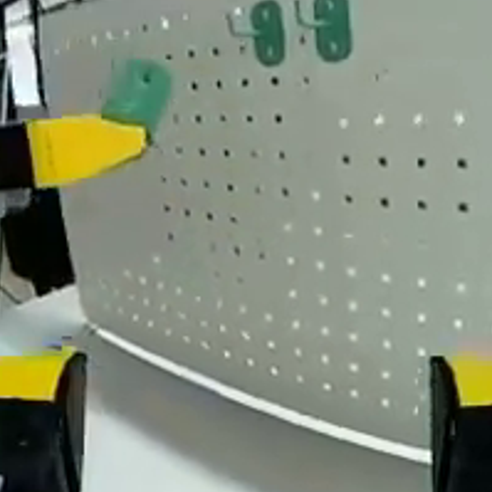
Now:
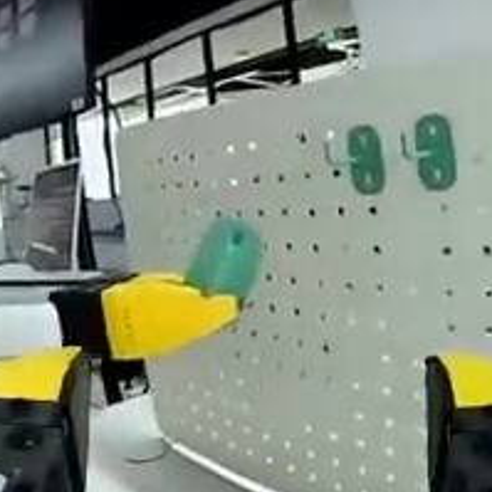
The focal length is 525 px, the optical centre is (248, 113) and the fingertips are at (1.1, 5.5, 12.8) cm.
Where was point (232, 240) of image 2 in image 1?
[143, 78]
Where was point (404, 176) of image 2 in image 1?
[302, 48]
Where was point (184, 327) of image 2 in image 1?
[98, 156]
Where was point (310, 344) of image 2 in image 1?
[219, 216]
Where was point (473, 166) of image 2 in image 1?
[367, 39]
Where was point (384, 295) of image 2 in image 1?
[285, 162]
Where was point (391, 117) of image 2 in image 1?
out of view
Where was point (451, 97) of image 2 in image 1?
out of view
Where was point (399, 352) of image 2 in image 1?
[300, 219]
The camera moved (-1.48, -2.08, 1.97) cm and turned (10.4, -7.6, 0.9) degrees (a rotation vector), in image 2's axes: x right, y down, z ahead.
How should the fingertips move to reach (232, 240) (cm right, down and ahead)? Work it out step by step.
Same point in image 1: (143, 78)
Lens distortion: small
Without the rotation = (143, 78) rotated by (-10.4, 7.6, -0.9) degrees = (214, 175)
Disparity in y = 175 - 240 = -65 px
Pixels from centre = 175 - 113 = 62 px
Depth = (focal length · move down - pixels from centre · move ahead) / disparity = (525 · (-2.08) - 62 · 1.97) / (-65) = (-1092 - 122.14) / (-65) = -1214.14 / (-65) = 18.7 cm
Right of the camera = (x - centre x) · depth / focal length = (232 - 248) · 18.7 / 525 = -0.6 cm
Down from the camera = (y - centre y) · depth / focal length = (240 - 113) · 18.7 / 525 = 4.5 cm
From the fingertips = (right, down, depth) - fingertips = (-0.6, 4.5, 18.7) - (1.1, 5.5, 12.8) = (-1.7, -1.0, 5.9) cm
Is that point where the fingertips would close? no
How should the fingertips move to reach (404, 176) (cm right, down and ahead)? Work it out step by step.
Same point in image 1: (302, 48)
Lens distortion: too large to triangulate
Estimated depth ≈ 31.0 cm
Right of the camera ≈ 9.5 cm
Down from the camera ≈ 3.9 cm
From the fingertips = (right, down, depth) - fingertips = (9.5, 3.9, 31.0) - (1.1, 5.5, 12.8) = (8.4, -1.6, 18.2) cm
Is that point where the fingertips would close? no
